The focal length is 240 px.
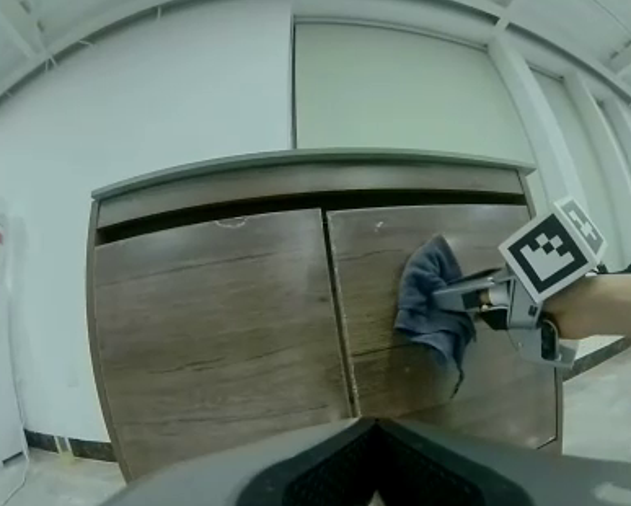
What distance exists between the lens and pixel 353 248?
33.4 cm

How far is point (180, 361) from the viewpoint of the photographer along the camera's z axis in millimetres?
299

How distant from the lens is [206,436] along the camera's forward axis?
272 millimetres

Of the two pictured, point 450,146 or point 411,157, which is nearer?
point 411,157

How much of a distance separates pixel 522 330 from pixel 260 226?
34.5 centimetres

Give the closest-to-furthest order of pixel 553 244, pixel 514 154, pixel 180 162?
1. pixel 553 244
2. pixel 180 162
3. pixel 514 154

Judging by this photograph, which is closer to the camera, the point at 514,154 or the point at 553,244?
the point at 553,244

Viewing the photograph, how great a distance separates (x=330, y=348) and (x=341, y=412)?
0.290 ft

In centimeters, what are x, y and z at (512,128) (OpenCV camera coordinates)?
(124.5, -90.9, 126.5)

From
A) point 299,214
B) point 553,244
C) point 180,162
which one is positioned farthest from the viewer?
point 180,162

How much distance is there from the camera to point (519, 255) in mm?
170

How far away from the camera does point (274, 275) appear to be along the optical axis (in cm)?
32.7

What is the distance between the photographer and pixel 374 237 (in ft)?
1.11

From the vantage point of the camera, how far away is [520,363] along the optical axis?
0.910 ft

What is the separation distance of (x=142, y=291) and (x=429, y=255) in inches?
15.60

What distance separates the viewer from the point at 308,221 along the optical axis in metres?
0.35

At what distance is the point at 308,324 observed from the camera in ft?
1.02

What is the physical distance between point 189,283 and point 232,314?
0.242ft

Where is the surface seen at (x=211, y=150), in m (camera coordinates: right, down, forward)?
(-0.433, -0.422, 1.002)

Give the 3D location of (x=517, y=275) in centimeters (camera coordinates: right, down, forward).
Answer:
(17.7, 1.3, 17.2)

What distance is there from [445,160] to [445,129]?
3.860 feet

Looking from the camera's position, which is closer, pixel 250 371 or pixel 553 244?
pixel 553 244

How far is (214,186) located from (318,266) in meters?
0.19
